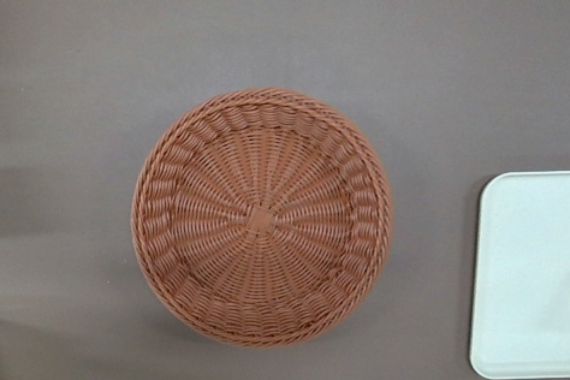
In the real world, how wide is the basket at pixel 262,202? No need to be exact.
11 inches

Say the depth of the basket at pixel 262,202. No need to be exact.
22 inches

